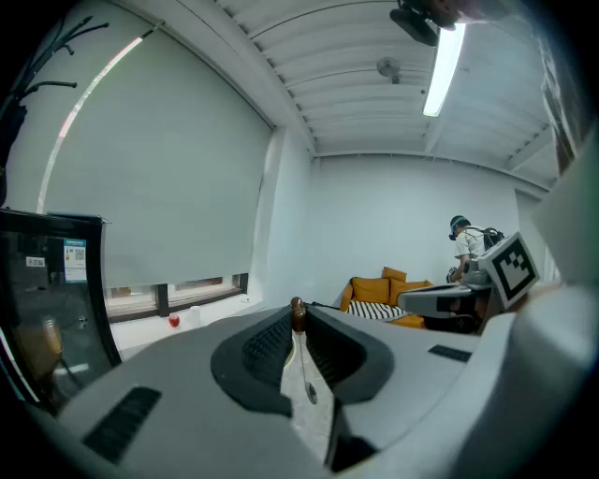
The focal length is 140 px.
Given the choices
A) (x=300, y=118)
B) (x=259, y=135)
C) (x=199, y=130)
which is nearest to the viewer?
(x=199, y=130)

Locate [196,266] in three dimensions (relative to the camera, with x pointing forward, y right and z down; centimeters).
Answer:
(97.6, -82.5, 21.2)

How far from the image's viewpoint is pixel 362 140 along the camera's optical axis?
2.030m

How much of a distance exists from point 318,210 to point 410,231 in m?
1.538

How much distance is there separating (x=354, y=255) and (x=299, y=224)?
996 millimetres

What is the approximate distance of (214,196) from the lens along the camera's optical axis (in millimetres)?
1082

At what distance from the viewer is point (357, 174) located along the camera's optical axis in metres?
2.233

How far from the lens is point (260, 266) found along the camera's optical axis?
1546 mm

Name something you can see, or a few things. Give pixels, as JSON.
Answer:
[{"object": "spoon", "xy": [297, 315]}]

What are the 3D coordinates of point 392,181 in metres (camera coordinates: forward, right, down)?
(2.006, 1.545, -0.977)

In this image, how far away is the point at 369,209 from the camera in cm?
212.9

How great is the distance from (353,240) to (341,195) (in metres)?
0.810

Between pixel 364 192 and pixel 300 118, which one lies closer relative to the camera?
pixel 300 118

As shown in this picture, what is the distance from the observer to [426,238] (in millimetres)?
1764

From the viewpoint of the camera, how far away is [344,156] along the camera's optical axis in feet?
7.651

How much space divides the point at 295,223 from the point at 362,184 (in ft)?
4.344

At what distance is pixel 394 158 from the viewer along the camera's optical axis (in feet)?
6.544

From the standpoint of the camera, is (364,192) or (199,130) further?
(364,192)
